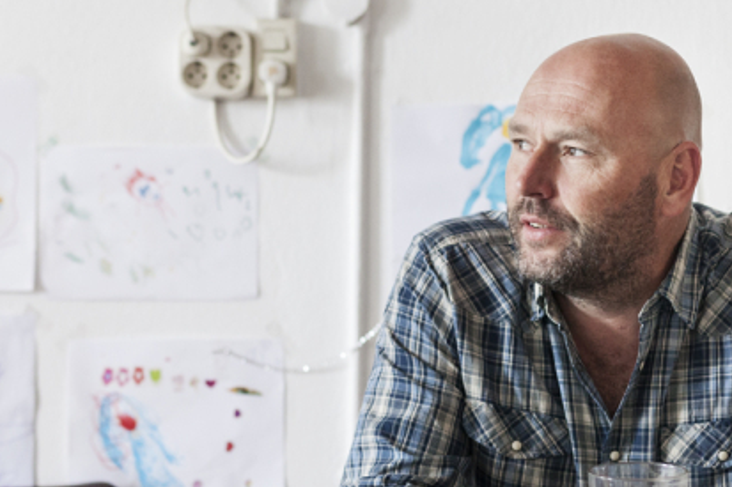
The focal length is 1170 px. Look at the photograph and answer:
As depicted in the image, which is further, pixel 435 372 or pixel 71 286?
pixel 71 286

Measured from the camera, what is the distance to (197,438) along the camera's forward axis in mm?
2000

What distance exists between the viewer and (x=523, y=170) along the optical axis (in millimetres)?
1466

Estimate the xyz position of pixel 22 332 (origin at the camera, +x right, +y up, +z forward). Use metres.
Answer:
(-0.60, -0.15, 2.02)

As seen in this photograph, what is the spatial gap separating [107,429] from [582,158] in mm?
994

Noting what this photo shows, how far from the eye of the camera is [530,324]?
4.81ft

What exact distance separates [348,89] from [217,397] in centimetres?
58

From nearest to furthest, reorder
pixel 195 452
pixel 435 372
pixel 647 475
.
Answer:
pixel 647 475 → pixel 435 372 → pixel 195 452

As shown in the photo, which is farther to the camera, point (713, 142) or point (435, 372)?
point (713, 142)

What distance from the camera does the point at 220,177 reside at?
2.02 m

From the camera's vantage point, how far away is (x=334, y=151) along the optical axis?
6.69 feet

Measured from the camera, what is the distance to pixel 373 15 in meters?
2.05

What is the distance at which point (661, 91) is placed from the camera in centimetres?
149

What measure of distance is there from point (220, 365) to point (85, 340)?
239mm

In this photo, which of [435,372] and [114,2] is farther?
[114,2]

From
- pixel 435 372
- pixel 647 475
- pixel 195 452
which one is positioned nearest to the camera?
pixel 647 475

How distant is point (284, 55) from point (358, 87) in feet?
0.45

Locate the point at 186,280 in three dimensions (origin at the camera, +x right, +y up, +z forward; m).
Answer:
(-0.31, -0.06, 2.02)

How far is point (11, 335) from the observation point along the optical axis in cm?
202

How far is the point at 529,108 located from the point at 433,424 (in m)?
0.42

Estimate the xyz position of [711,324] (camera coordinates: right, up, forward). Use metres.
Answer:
(0.43, -0.10, 1.45)

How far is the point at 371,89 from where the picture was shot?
2.04 meters

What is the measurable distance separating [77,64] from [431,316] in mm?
926
